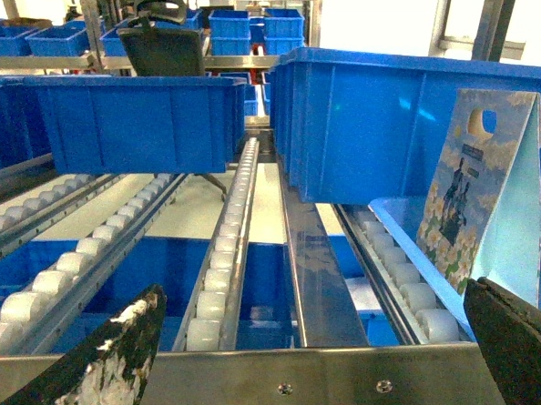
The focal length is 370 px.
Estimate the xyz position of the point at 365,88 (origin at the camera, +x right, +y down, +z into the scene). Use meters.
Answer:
(0.102, -0.122, 0.390)

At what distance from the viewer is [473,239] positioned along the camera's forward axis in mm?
260

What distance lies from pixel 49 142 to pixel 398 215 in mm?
602

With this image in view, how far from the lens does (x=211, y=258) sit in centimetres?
37.0

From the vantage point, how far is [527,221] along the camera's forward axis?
226 millimetres

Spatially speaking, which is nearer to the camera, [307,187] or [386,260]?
[386,260]

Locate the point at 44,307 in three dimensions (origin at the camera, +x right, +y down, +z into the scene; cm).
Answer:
(-19.7, 9.2, 32.3)

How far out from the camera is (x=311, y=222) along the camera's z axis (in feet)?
1.382

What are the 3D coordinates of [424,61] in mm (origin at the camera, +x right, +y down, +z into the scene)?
(163, -150, 381)

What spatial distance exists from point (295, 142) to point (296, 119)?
2.7 centimetres

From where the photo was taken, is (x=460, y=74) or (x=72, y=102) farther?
(x=72, y=102)

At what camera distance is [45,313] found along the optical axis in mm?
320

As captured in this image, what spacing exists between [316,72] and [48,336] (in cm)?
34.8

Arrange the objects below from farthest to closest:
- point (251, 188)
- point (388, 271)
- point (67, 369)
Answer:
1. point (251, 188)
2. point (388, 271)
3. point (67, 369)

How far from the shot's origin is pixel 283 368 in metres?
0.194

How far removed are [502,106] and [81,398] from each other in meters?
0.279

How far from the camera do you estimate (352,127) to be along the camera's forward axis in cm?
40.5

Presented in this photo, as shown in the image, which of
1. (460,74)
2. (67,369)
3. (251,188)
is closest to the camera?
(67,369)

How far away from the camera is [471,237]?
0.263 m

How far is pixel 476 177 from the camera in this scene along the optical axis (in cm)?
26.8

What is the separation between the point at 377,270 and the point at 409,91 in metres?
0.204

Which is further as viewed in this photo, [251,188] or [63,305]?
[251,188]

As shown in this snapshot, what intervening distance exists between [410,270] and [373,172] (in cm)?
16.1
